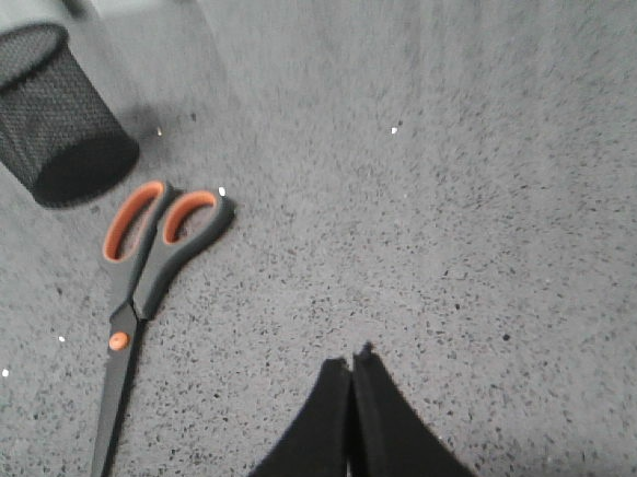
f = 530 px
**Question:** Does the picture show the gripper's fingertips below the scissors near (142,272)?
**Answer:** yes

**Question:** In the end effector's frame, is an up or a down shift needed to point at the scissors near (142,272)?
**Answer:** down

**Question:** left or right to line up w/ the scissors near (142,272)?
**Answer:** left

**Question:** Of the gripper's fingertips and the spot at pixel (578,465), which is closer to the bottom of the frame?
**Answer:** the spot at pixel (578,465)

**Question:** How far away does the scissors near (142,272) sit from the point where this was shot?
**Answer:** 31.0 cm

